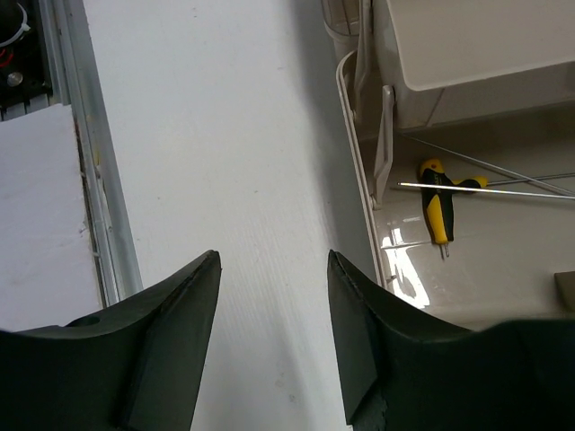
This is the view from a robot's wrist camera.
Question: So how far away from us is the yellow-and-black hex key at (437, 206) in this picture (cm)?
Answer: ~31.0 cm

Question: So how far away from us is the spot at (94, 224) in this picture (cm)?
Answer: ~36.7 cm

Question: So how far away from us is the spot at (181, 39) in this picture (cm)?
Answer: ~41.4 cm

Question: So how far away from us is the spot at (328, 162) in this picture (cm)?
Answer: ~35.1 cm

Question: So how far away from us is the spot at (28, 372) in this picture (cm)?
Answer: ~4.5 cm

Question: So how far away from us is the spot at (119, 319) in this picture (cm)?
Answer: ~7.7 cm

